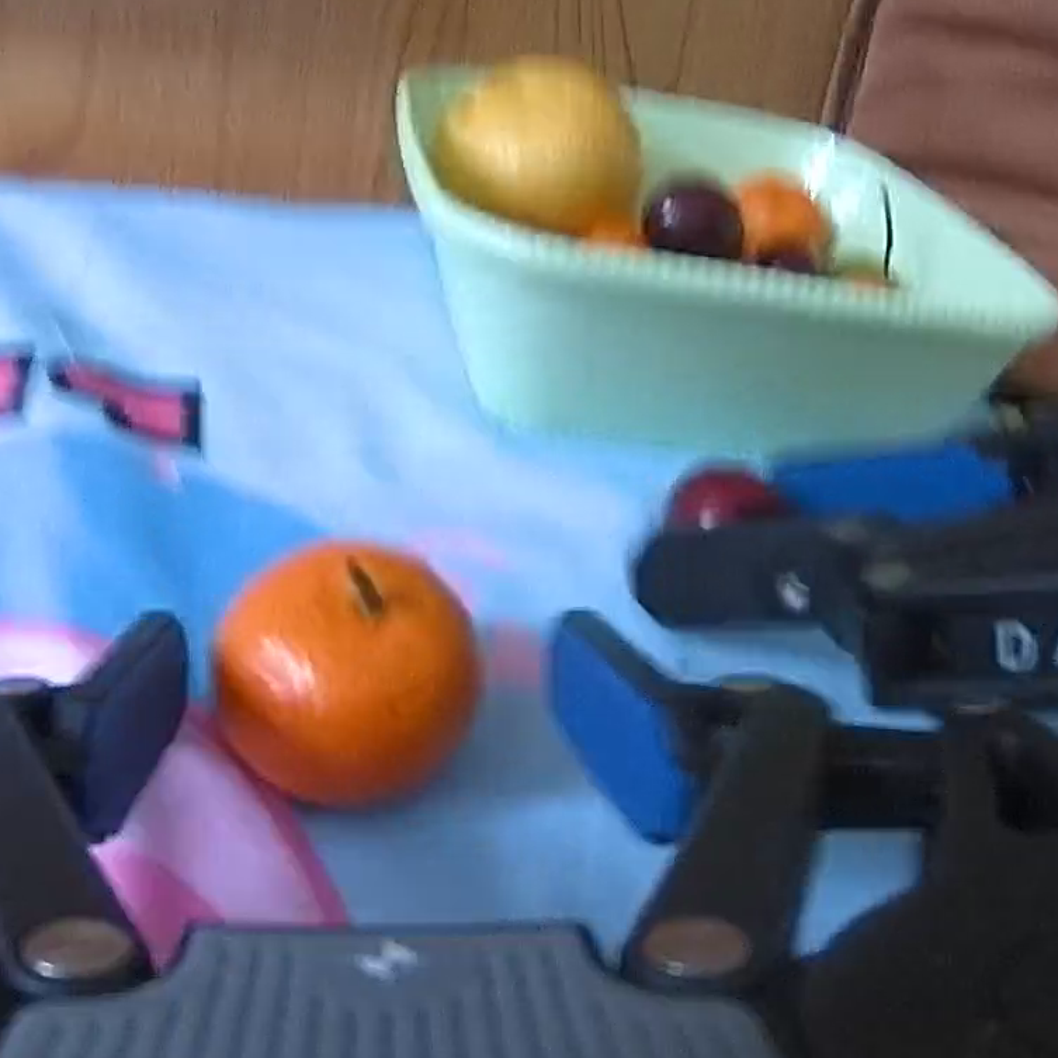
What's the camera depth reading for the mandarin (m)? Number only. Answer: 0.144
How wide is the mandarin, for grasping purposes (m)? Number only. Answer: 0.040
